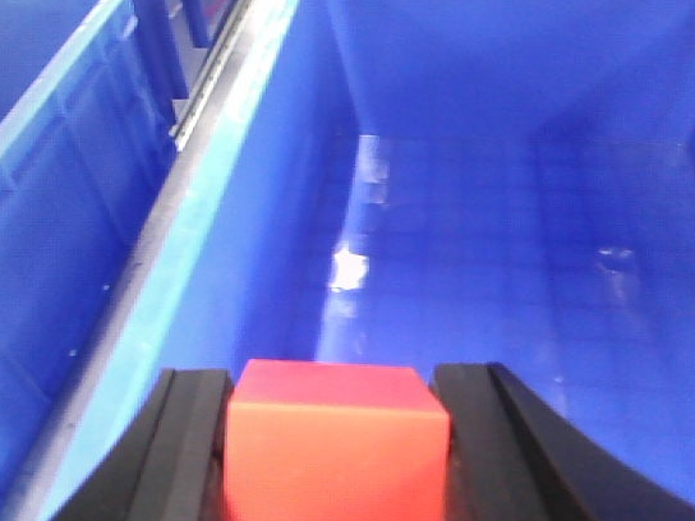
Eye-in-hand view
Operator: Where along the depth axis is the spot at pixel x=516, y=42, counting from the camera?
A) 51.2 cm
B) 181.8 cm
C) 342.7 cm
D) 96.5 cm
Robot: A
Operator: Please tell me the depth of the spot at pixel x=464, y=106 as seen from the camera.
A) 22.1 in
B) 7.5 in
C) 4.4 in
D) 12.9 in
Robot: A
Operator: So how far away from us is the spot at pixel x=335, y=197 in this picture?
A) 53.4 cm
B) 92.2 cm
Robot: A
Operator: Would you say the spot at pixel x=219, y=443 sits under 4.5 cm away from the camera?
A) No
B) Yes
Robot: A
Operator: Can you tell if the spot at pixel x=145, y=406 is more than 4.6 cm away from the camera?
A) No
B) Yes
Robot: B
